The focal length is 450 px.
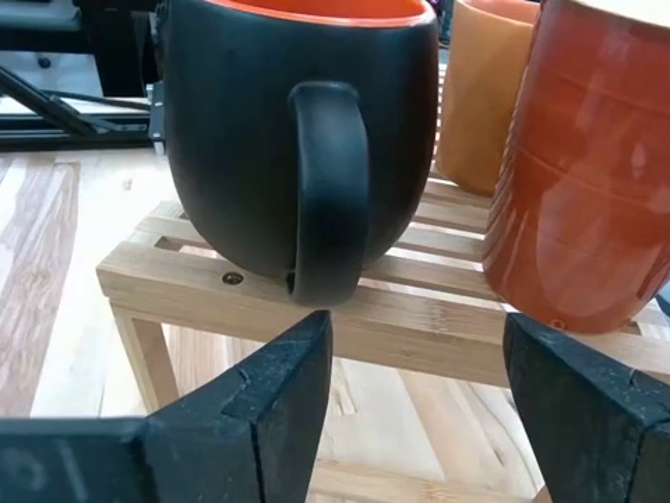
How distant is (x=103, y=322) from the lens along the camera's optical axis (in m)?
0.414

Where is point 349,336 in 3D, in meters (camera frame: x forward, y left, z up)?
(0.199, -0.007, -0.037)

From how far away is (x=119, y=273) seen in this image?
0.674 ft

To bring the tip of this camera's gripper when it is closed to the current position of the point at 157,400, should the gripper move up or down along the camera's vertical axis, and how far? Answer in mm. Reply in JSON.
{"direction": "down", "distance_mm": 67}

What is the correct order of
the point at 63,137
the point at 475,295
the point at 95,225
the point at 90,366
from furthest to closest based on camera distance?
1. the point at 63,137
2. the point at 95,225
3. the point at 90,366
4. the point at 475,295

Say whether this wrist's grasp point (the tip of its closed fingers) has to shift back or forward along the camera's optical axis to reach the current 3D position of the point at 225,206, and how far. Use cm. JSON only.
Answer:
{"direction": "forward", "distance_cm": 5.4}

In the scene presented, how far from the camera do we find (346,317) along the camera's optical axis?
194 mm

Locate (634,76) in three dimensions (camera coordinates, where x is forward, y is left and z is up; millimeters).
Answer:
(125, -89, 52)

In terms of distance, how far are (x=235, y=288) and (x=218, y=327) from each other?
0.080 feet

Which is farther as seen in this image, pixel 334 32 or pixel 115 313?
pixel 115 313

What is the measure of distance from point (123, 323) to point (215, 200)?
101 mm

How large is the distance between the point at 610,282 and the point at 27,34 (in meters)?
1.142

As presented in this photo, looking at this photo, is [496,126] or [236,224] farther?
[496,126]

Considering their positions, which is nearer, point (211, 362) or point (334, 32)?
point (334, 32)

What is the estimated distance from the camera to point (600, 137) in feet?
0.461

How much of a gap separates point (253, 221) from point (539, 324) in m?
0.103

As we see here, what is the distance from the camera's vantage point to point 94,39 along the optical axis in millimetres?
962

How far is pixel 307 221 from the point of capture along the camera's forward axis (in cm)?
11.6

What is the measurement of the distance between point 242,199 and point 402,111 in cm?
6.1

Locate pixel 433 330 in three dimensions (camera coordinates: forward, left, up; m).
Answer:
(0.189, -0.042, -0.034)

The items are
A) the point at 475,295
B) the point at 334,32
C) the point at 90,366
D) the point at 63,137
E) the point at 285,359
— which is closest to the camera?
the point at 285,359

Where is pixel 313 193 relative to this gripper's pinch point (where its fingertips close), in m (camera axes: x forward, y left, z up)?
(0.006, 0.026, 0.033)

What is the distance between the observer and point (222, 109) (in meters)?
0.140

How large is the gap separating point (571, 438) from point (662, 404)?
18 millimetres

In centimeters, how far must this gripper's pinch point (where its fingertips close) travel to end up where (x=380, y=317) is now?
8.6

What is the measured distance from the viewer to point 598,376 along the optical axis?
6.8 centimetres

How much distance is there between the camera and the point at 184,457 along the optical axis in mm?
43
